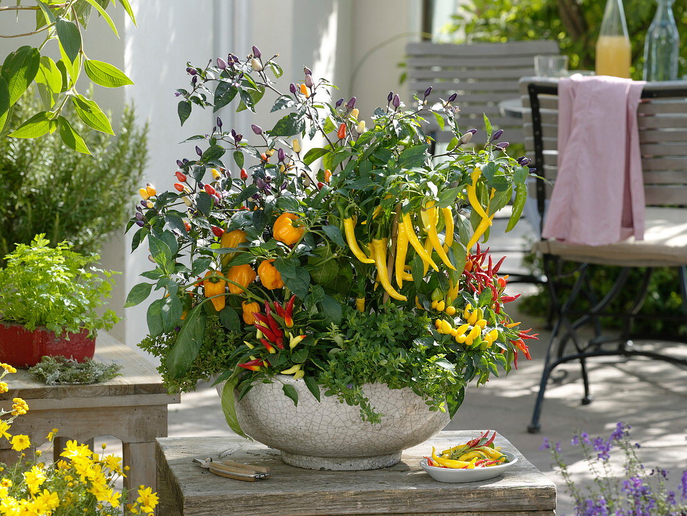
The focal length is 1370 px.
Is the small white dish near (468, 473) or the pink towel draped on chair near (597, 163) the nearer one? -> the small white dish
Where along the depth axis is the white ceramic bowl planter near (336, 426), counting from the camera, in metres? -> 2.34 meters
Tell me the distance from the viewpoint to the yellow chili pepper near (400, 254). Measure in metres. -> 2.30 meters
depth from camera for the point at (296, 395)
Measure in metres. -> 2.29 meters
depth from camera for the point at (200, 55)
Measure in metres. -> 5.38 meters
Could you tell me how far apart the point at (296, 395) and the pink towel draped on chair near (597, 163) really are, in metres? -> 2.31 meters
